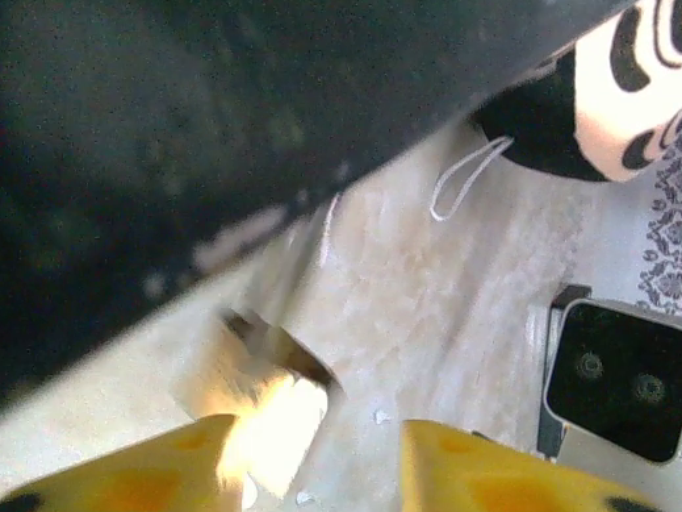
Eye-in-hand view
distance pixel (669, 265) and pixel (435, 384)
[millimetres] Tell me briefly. It's about 475 millimetres.
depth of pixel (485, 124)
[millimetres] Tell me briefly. Close to 228 millimetres.
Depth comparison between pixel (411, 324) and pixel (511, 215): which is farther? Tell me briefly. Pixel (511, 215).
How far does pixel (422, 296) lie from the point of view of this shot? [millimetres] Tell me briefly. 237 millimetres or so.
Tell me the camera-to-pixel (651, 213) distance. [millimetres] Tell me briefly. 616 millimetres or so.
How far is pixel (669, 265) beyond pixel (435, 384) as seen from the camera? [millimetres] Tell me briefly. 339 millimetres farther.
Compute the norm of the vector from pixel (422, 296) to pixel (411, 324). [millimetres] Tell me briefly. It comes to 14 millimetres.
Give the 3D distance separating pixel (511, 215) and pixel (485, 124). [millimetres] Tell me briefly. Looks like 108 millimetres.
